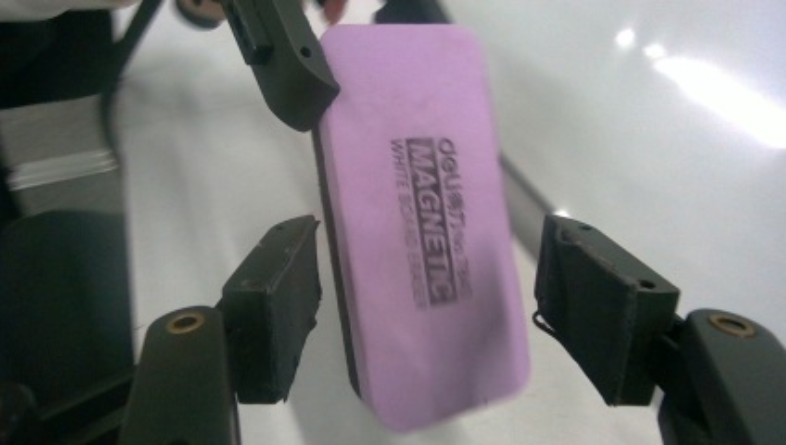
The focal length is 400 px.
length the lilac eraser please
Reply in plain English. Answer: 95 mm or so.
